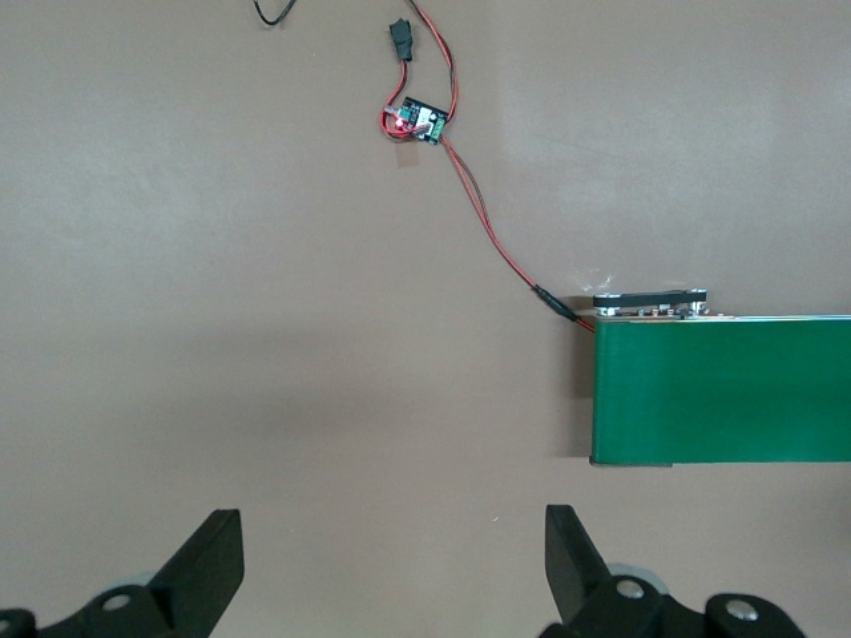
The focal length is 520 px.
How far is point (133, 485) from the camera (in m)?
0.64
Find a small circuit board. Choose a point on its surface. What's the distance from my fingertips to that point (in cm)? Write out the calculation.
Where the fingertips would meet: at (397, 519), depth ≈ 16.4 cm
Small circuit board: at (415, 116), depth ≈ 53.5 cm
Forward = object depth - fingertip depth = 53.5 - 16.4 = 37.1 cm
Right of the fingertips ≈ -0.4 cm
Down from the fingertips ≈ -28.0 cm
Distance = √(forward² + right² + down²) = √(37.1² + (-0.4)² + (-28.0)²) = 46.5 cm
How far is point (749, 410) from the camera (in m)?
0.51
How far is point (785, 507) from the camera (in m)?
0.60
